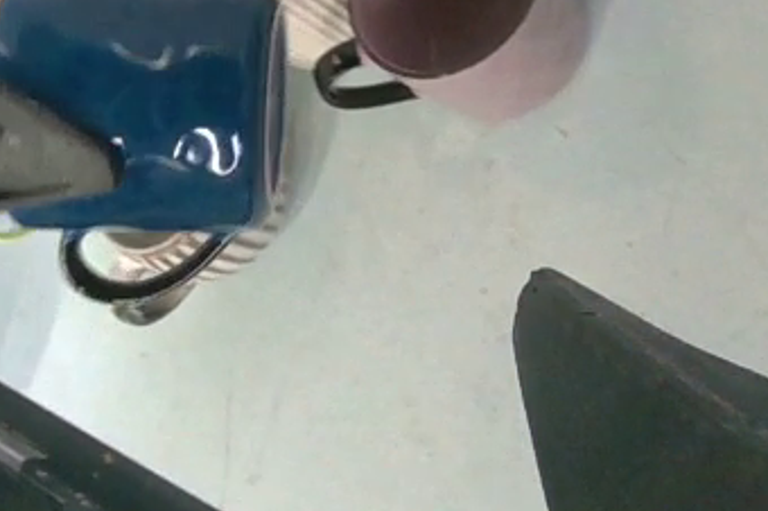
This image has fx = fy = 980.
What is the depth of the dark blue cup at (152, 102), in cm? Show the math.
Actual size: about 7.2 cm
Opposite edges: (41, 102), (281, 102)
Size in the image = 281 - 41 = 240 px
Depth = focal length * actual size / size in the image = 980 * 7.2 / 240 = 29.4 cm
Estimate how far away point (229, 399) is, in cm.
53.9
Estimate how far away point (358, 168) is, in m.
0.52
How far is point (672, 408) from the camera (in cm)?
9.6
